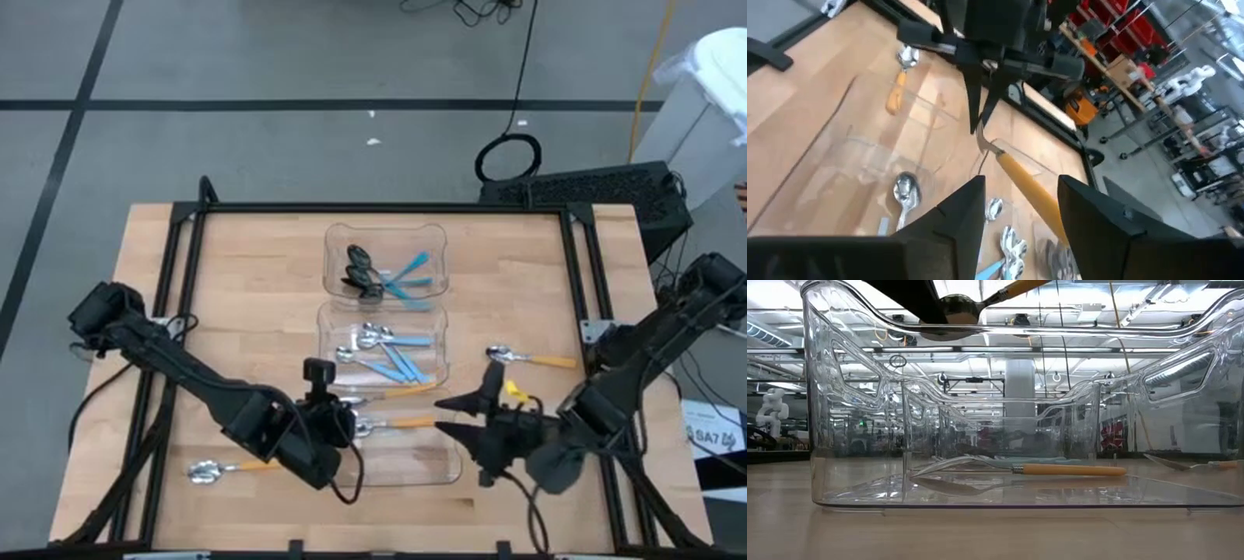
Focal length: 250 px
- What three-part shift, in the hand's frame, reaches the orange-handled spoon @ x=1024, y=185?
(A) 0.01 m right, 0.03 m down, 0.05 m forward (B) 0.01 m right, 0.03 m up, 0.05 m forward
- (A) 0.01 m right, 0.03 m down, 0.05 m forward
